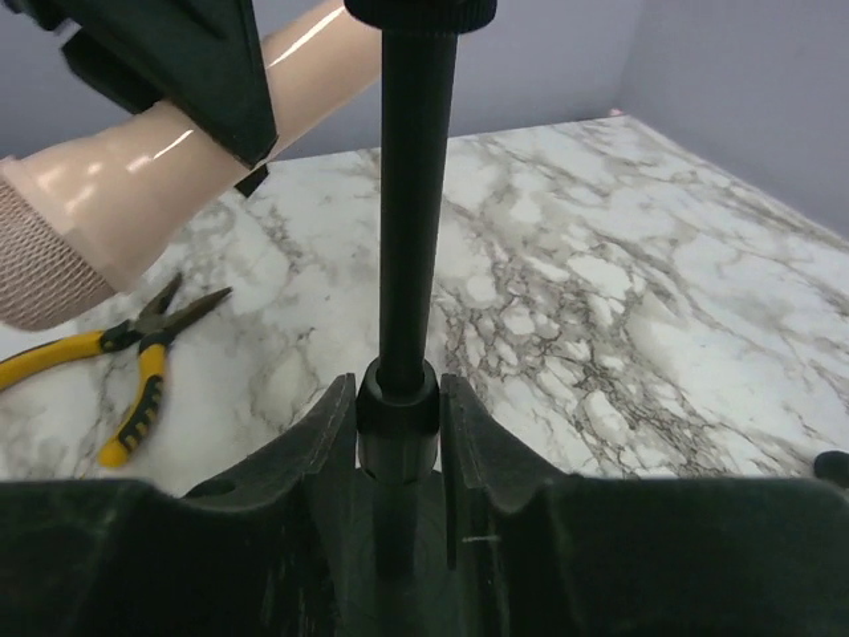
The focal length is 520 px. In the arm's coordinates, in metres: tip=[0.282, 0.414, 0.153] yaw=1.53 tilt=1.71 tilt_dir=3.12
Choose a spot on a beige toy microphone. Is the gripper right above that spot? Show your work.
Beige toy microphone: pixel (93, 206)
Where the gripper would land: (408, 390)
Offset right in the picture ≈ -0.092 m
Offset up in the picture ≈ 0.031 m
Picture right, in the arm's axes = (cos(yaw), sin(yaw)) = (cos(1.53), sin(1.53)) = (0.041, 0.999)
Picture up, in the arm's axes = (-sin(yaw), cos(yaw)) = (-0.999, 0.041)
Move = offset right · picture right + offset up · picture up = -0.092 · (0.041, 0.999) + 0.031 · (-0.999, 0.041) = (-0.035, -0.091) m
Goal = tip + move = (0.282, 0.414) + (-0.035, -0.091) = (0.247, 0.323) m
Distance to move = √((-0.035)² + (-0.091)²) = 0.097 m
Lined up (within 0.02 m)? 0.097 ≥ 0.02, so no
